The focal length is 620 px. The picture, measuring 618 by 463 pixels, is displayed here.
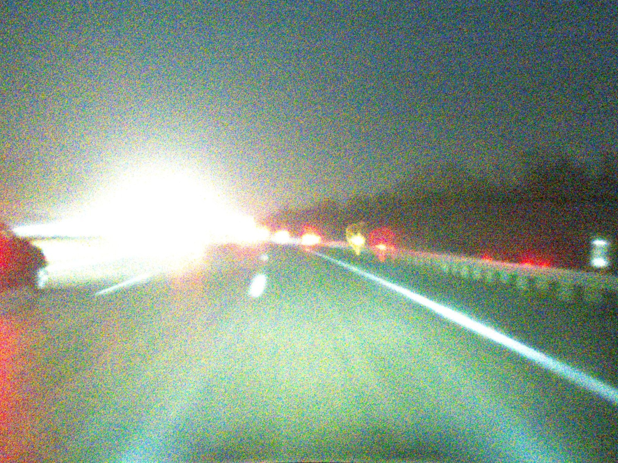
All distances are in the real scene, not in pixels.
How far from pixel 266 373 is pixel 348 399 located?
1.31 metres

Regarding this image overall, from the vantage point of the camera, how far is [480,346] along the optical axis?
8237 mm

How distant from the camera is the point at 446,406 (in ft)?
18.2

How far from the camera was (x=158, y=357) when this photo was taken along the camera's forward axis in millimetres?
7499

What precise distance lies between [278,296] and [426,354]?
6906 mm

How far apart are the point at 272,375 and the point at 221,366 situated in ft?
2.35

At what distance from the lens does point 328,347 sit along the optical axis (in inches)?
328

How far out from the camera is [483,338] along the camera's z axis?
9.41 meters

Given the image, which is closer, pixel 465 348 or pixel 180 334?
pixel 465 348

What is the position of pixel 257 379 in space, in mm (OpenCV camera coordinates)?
(-540, 1475, 6532)

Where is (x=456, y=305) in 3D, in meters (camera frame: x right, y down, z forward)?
(2.91, 1.39, 12.24)

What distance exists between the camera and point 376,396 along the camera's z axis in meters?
5.88

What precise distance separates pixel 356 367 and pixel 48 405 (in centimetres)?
323

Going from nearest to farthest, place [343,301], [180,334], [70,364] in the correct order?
[70,364] → [180,334] → [343,301]

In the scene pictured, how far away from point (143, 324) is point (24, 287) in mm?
4452

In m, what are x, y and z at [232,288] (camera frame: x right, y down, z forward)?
(-2.02, 1.42, 16.45)

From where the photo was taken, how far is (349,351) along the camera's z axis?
7987 millimetres

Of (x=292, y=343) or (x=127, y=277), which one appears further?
(x=127, y=277)

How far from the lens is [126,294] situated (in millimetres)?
14694

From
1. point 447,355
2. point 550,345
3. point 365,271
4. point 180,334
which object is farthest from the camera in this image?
point 365,271

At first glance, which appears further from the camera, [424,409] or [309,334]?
[309,334]

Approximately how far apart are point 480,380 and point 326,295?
27.4 ft

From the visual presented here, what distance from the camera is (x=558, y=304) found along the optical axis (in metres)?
13.7
